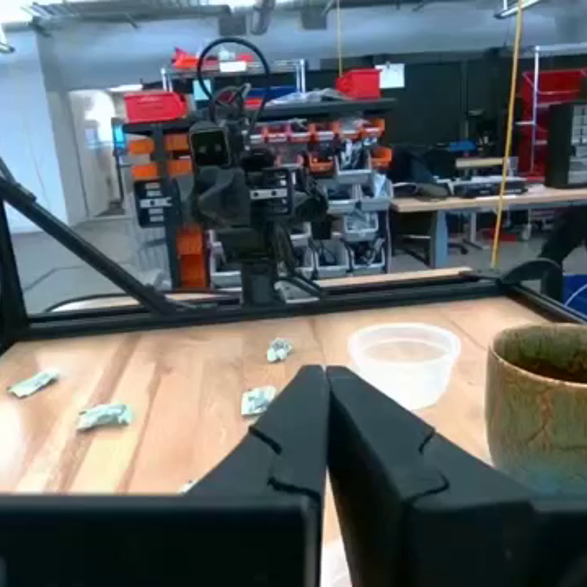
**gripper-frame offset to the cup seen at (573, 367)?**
19.7 cm to the right, 11.6 cm down, 22.6 cm forward

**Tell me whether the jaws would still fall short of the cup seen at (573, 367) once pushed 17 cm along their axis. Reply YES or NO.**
YES

